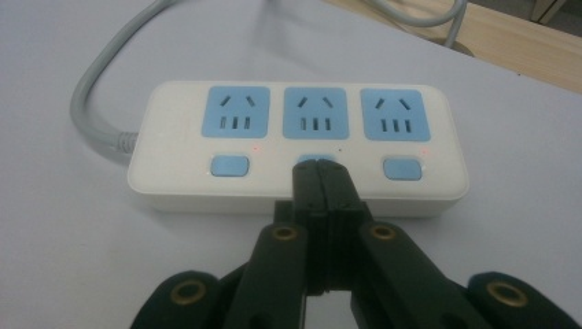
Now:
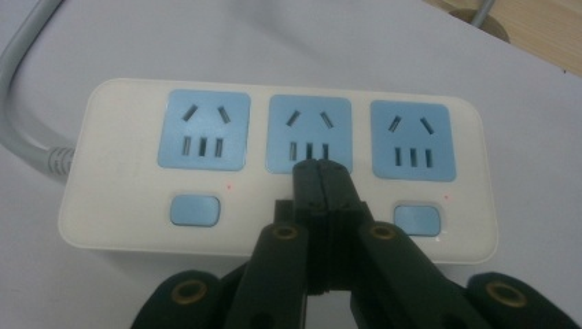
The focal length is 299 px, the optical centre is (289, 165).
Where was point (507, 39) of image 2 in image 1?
[472, 54]
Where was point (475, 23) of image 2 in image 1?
[447, 45]
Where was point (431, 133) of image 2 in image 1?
[408, 109]
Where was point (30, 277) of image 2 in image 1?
[95, 234]
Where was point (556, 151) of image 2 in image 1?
[520, 132]
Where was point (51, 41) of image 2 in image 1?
[117, 68]
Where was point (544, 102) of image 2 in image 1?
[505, 96]
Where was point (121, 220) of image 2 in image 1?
[174, 173]
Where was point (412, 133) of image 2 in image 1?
[394, 109]
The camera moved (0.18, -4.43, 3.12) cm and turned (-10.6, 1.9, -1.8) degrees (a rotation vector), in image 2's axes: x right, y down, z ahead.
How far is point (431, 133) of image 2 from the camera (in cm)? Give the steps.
Same point in image 1: (408, 109)
Lens distortion: small
With the camera's turn undone = (408, 109) rotated by (10.6, -1.9, 1.8) degrees = (405, 54)
Parallax in y = 54 − 133 = -79 px
Pixels from centre = 54 − 165 = -111 px
Depth = (focal length × move down − pixels from centre × move ahead) / parallax = (299 × (-4.43) − (-111) × 3.12) / (-79) = (-1324.57 − (-346.32)) / (-79) = -978.25 / (-79) = 12.4 cm
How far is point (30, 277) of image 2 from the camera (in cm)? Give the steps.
Same point in image 1: (95, 234)
Lens distortion: small
With the camera's turn undone = (95, 234) rotated by (10.6, -1.9, 1.8) degrees = (84, 172)
Parallax in y = 172 − 277 = -105 px
Pixels from centre = 172 − 165 = 7 px
Depth = (focal length × move down − pixels from centre × move ahead) / parallax = (299 × (-4.43) − 7 × 3.12) / (-105) = (-1324.57 − 21.84) / (-105) = -1346.41 / (-105) = 12.8 cm
